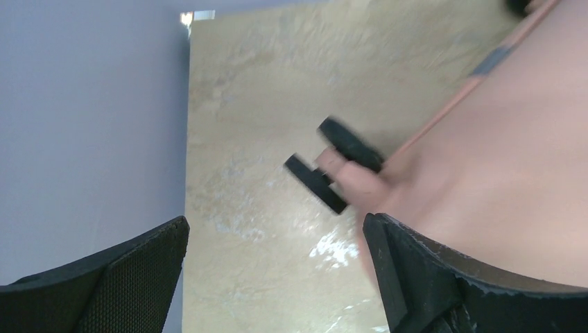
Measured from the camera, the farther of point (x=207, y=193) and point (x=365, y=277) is point (x=207, y=193).
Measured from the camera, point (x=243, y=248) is 408 millimetres away.
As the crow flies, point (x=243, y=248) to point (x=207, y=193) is 93 millimetres.
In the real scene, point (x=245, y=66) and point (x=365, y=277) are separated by 332 millimetres, point to point.
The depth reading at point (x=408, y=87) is 379 millimetres.
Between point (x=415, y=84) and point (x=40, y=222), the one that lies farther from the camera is point (x=415, y=84).
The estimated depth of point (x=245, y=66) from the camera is 432 millimetres.
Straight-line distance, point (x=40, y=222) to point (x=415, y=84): 425 millimetres.
